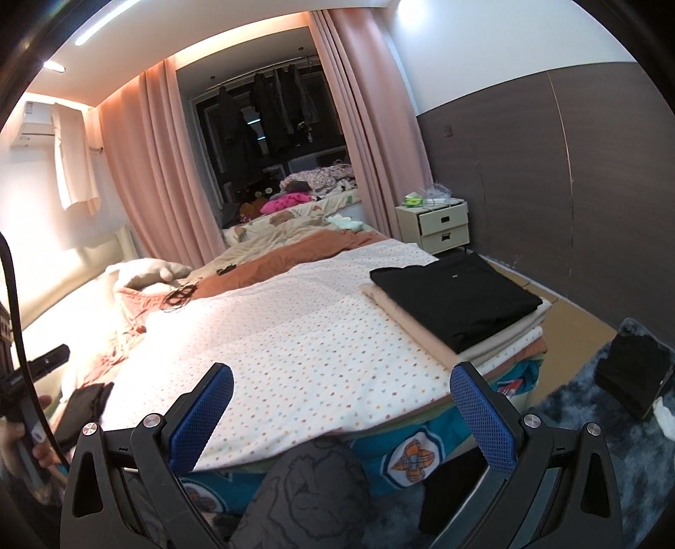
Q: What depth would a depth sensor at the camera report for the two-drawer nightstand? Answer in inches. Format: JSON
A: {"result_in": 64.6}
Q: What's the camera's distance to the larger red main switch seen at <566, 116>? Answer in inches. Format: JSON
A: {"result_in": null}
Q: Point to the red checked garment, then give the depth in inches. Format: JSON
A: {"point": null, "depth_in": null}
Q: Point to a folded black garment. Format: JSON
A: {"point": [456, 296]}
